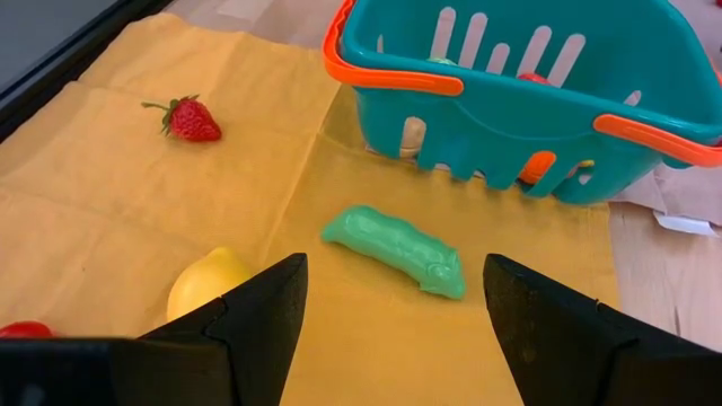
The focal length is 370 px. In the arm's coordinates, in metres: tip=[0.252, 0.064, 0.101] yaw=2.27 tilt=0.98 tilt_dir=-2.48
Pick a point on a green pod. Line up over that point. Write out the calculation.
Green pod: at (396, 248)
Going straight down, the gripper lands at: (372, 362)
Gap right in the picture ≈ 0.012 m
Gap up in the picture ≈ 0.056 m
Picture right, in the arm's axes = (cos(yaw), sin(yaw)) = (cos(2.27), sin(2.27)) = (-0.644, 0.765)
Picture up, in the arm's axes = (-sin(yaw), cos(yaw)) = (-0.765, -0.644)
Move = gap right × picture right + gap up × picture up = 0.012 × (-0.644, 0.765) + 0.056 × (-0.765, -0.644) = (-0.051, -0.027) m
Target = tip + move = (0.252, 0.064) + (-0.051, -0.027) = (0.201, 0.037) m
Length of the move = √((-0.051)² + (-0.027)²) = 0.058 m
Lined up before the move (within 0.02 m)? 0.058 ≥ 0.02, so no
